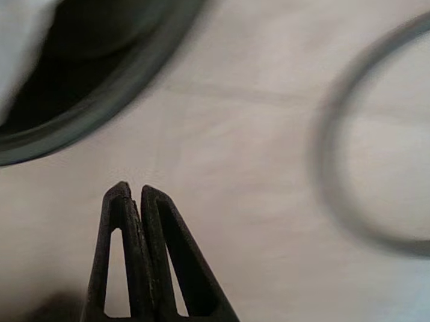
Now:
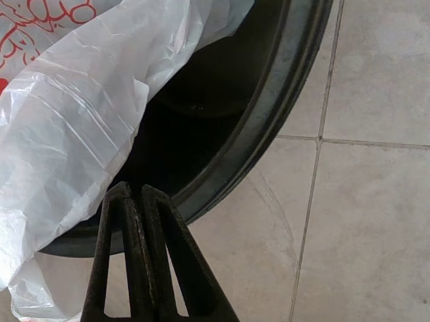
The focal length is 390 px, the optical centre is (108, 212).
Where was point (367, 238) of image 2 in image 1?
[212, 175]
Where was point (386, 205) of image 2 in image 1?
[226, 146]
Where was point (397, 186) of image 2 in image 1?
[235, 129]
